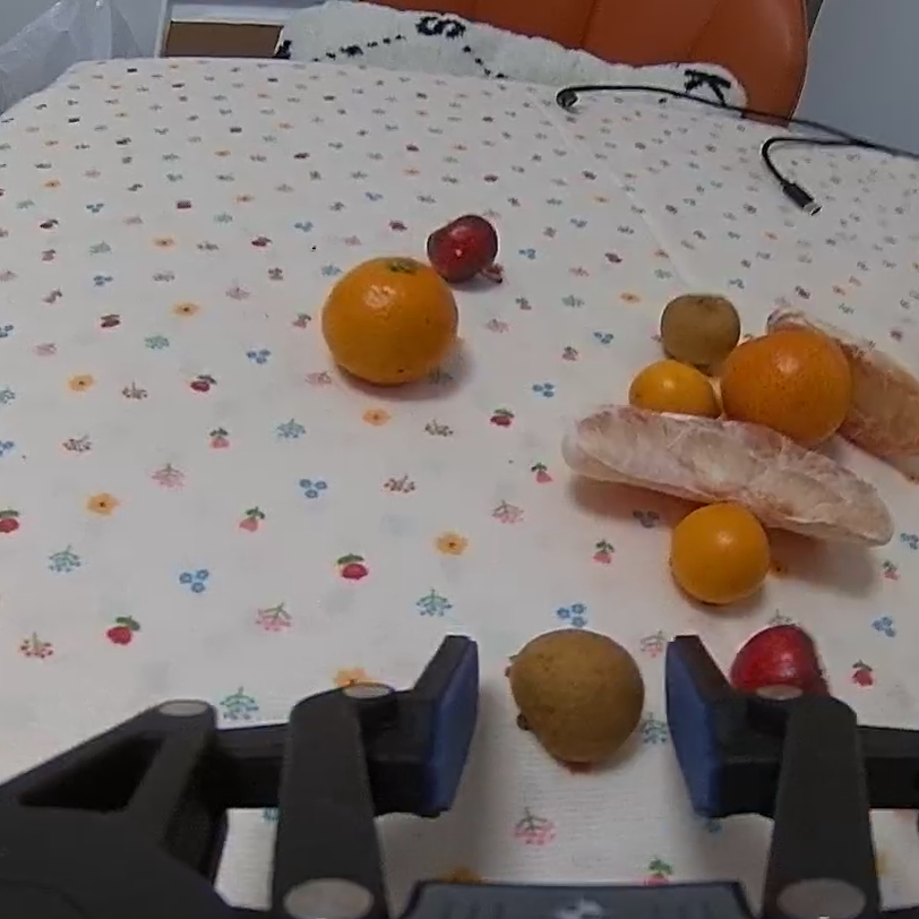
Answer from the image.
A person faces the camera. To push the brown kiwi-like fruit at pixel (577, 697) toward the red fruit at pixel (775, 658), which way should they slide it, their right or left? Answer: Left
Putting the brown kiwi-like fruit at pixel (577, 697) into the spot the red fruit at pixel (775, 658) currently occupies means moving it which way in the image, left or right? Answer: Right
